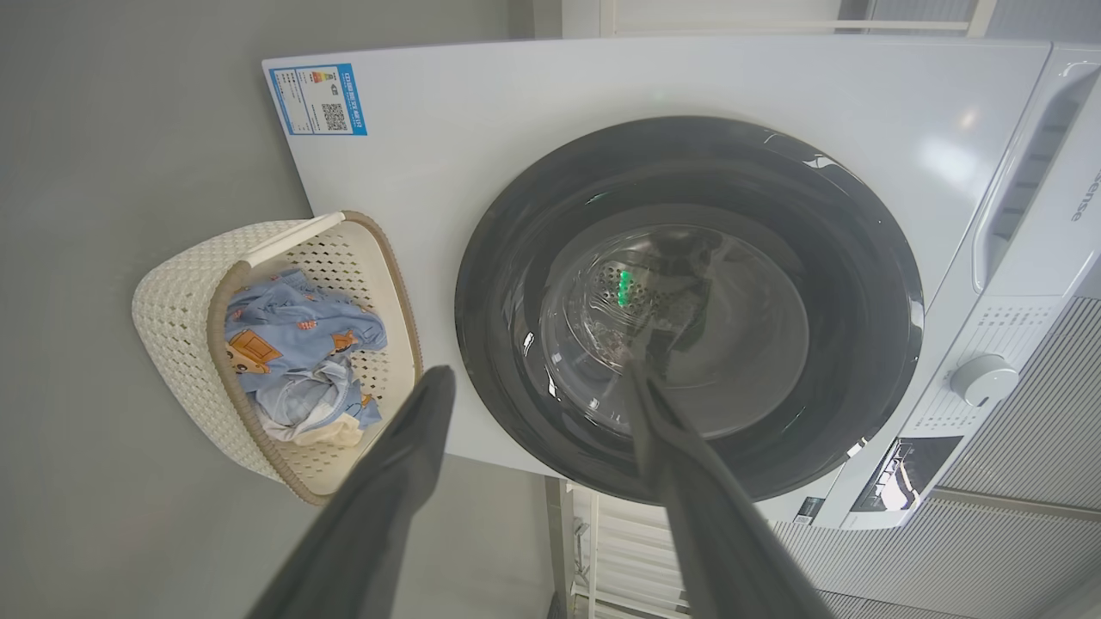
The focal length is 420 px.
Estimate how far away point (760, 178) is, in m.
0.320
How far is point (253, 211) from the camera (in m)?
0.410
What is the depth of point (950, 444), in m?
0.444
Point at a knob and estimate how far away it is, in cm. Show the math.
Position in the image: (983, 377)
Opposite edges: (964, 400), (1004, 358)
Size in the image = sqrt((1004 - 964)^2 + (400 - 358)^2) = 58 px
Actual size ≈ 5.3 cm
Distance = focal length * actual size / size in the image = 420 * 5.3 / 58 = 38.4 cm
